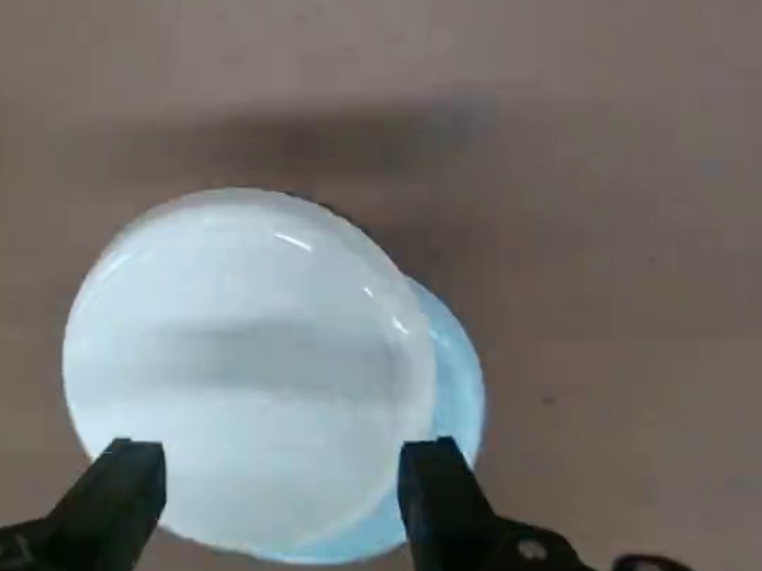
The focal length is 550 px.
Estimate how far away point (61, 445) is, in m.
0.310
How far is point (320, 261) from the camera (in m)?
0.224
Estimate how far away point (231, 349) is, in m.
0.238
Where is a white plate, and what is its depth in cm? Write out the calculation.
Pixel: (245, 333)
Opposite edges: (115, 239), (385, 492)
Size in pixels = sqrt((385 - 115)**2 + (492 - 239)**2) = 370 px
Physical size ~ 17.0 cm
Depth = focal length * physical size / size in pixels = 550 * 17.0 / 370 = 25.3 cm
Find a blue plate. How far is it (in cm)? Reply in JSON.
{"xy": [459, 415], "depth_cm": 27.0}
